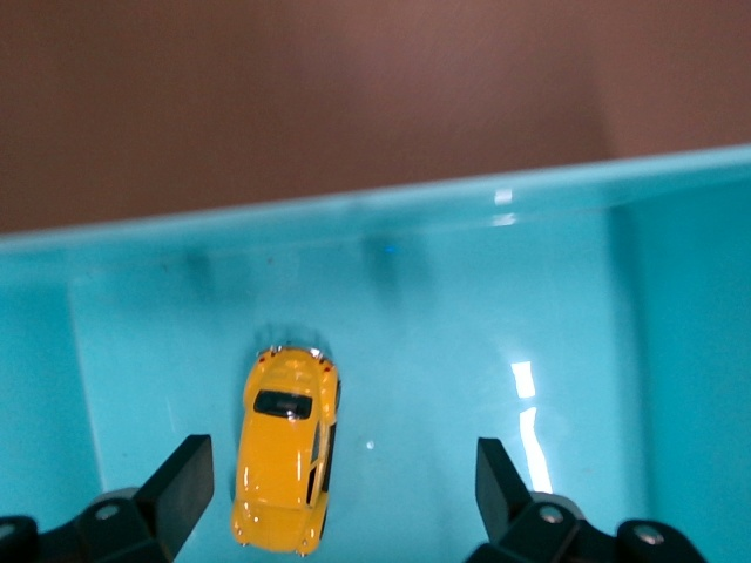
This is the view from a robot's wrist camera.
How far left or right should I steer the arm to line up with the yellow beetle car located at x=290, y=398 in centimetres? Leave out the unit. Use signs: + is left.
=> +3
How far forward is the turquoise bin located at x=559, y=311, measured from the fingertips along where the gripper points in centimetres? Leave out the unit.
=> 7
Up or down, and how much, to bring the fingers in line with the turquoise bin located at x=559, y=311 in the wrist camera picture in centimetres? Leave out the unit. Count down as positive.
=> -4
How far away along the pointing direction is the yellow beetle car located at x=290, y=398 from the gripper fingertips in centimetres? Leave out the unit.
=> 5
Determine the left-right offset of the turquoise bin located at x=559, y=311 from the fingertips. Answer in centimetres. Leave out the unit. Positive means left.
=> -10
